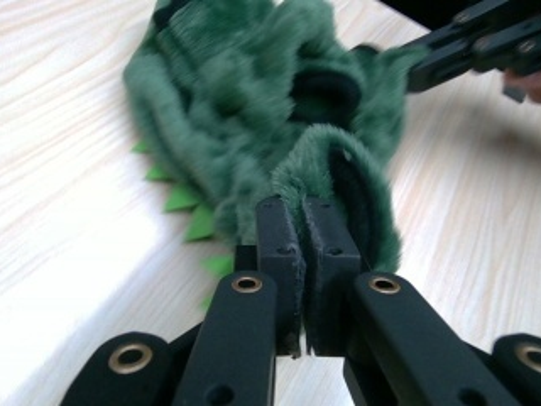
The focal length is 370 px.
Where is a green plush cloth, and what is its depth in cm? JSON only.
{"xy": [251, 137], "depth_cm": 18.9}
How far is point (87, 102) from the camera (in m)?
0.215
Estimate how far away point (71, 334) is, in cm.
14.7
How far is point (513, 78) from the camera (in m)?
0.217
